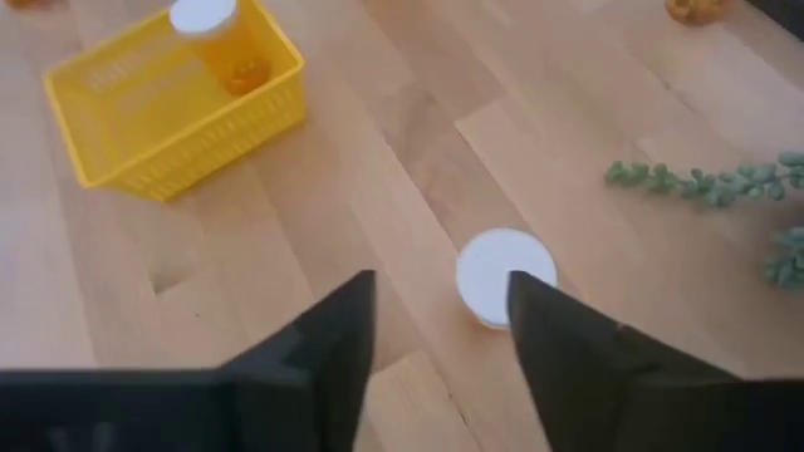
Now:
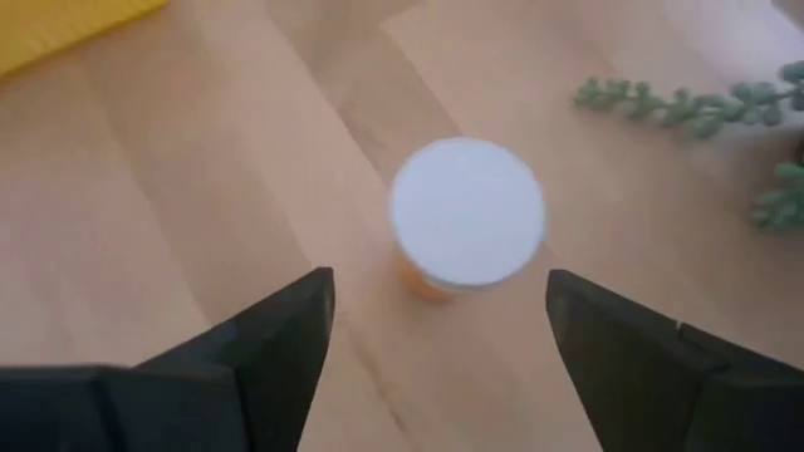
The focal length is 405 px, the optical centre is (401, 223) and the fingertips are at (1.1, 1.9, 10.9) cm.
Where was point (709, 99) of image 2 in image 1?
[719, 177]
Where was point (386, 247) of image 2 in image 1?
[453, 292]
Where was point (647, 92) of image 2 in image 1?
[665, 172]
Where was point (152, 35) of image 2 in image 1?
[296, 140]
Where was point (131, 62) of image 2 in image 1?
[282, 160]
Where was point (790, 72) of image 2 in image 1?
[787, 158]
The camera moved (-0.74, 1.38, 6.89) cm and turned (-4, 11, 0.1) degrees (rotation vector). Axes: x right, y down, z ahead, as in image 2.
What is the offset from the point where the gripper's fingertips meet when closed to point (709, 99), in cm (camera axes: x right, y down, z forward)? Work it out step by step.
In image 1: (719, 177)
Lens distortion: small
Corrected for the turn = (719, 177) rotated by (4, -11, -0.1) degrees = (611, 155)
Disparity in x = 611 - 709 = -98 px
Pixels from centre = 611 - 401 = 210 px
Depth = (focal length * move right - pixels from centre * move ahead) / disparity = (405 * (-0.74) - 210 * 6.89) / (-98) = (-299.7 - 1446.9) / (-98) = -1746.6 / (-98) = 17.8 cm
Right of the camera ~ 13.8 cm
Down from the camera ~ -5.5 cm
Offset = (right, down, depth) - fingertips = (13.8, -5.5, 17.8) - (1.1, 1.9, 10.9) = (12.7, -7.4, 6.9) cm
Would the fingertips close on that exact spot? no
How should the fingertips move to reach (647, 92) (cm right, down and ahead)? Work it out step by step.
In image 1: (665, 172)
Lens distortion: small
Corrected for the turn = (665, 172) rotated by (4, -11, -0.1) degrees = (567, 149)
Disparity in x = 567 - 647 = -80 px
Pixels from centre = 567 - 401 = 166 px
Depth = (focal length * move right - pixels from centre * move ahead) / disparity = (405 * (-0.74) - 166 * 6.89) / (-80) = (-299.7 - 1143.74) / (-80) = -1443.44 / (-80) = 18.0 cm
Right of the camera ~ 11.1 cm
Down from the camera ~ -5.9 cm
Offset = (right, down, depth) - fingertips = (11.1, -5.9, 18.0) - (1.1, 1.9, 10.9) = (10.0, -7.8, 7.1) cm
Would the fingertips close on that exact spot? no
